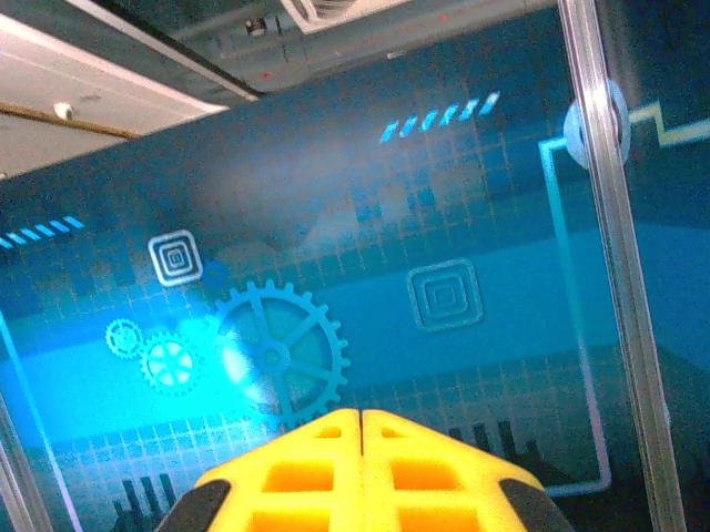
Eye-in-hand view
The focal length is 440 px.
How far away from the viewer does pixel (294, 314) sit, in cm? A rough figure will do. Somewhere near 77 centimeters.
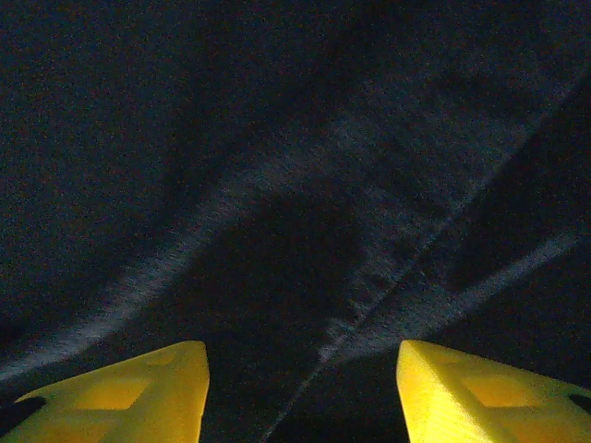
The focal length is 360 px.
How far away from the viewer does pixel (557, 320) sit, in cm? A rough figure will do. Somewhere near 10 centimeters.
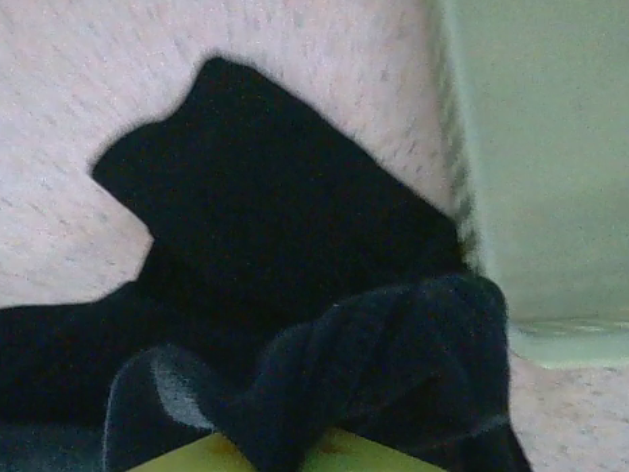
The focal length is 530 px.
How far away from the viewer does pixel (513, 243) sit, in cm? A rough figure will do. Somewhere near 27 centimeters.
